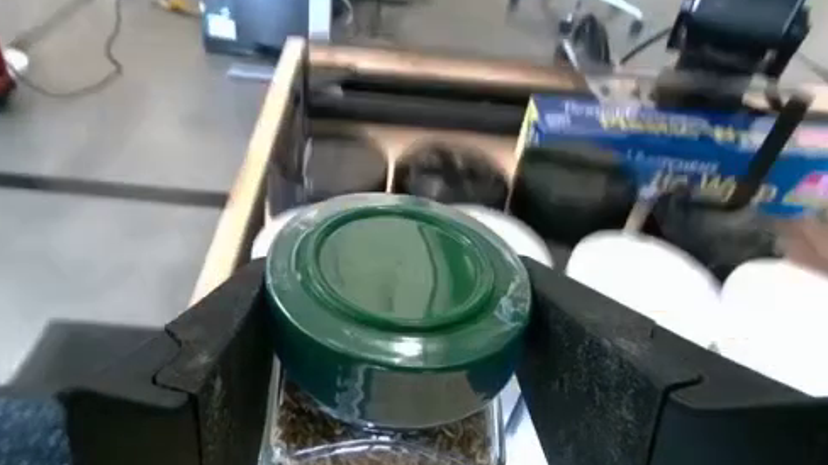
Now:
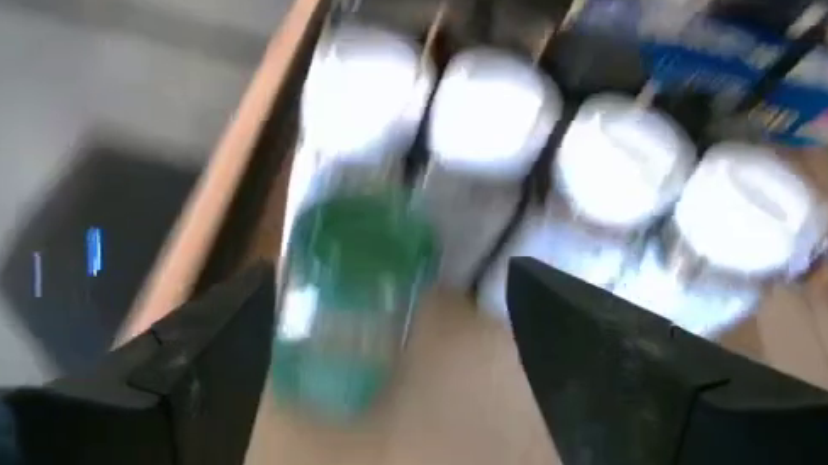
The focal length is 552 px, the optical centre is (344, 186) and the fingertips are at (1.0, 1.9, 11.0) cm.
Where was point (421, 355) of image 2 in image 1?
out of view
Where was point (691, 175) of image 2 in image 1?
[715, 306]
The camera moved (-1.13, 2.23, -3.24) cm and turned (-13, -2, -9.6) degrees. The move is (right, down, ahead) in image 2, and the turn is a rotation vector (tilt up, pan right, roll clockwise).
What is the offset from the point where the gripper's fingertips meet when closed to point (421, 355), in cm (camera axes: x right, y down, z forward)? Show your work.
In image 1: out of view, so can't triangulate
Depth ≈ 25.0 cm
Right of the camera = (x - centre x) × depth / focal length = (421 - 344) × 25.0 / 552 = 3.5 cm
Down from the camera = (y - centre y) × depth / focal length = (355 - 186) × 25.0 / 552 = 7.7 cm
Offset = (right, down, depth) - fingertips = (3.5, 7.7, 25.0) - (1.0, 1.9, 11.0) = (2.5, 5.8, 14.0) cm
Between the fingers? no
